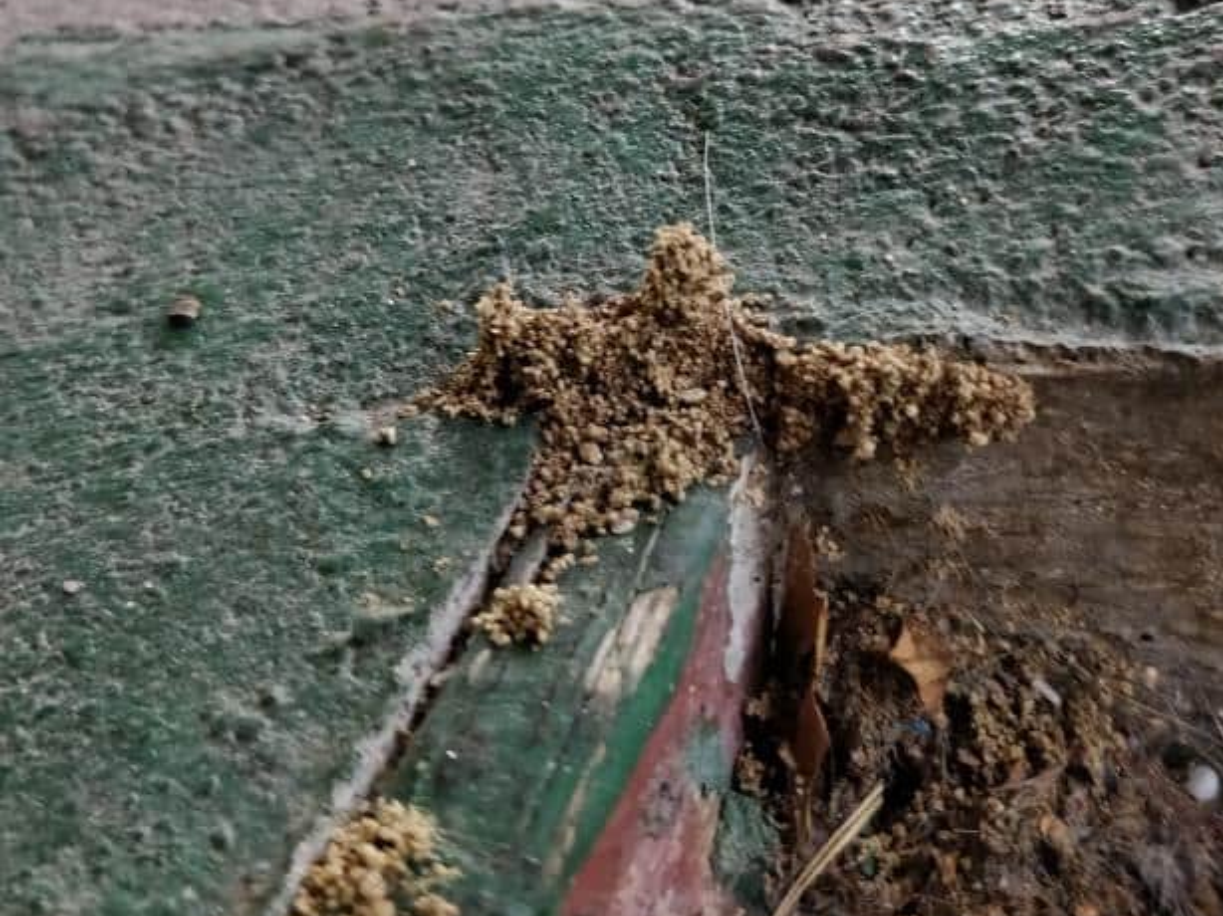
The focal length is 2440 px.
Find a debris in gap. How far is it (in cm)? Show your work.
Pixel: (692, 391)
Opposite edges: (423, 399), (1028, 391)
Size in the image = √((1028 − 423)² + (399 − 391)²) = 605 px
Real size ≈ 6.9 cm
Depth = focal length × real size ÷ size in the image = 2440 × 6.9 ÷ 605 = 27.8 cm
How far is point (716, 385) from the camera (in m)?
0.278
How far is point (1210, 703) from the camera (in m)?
0.280
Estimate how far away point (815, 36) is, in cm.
31.8
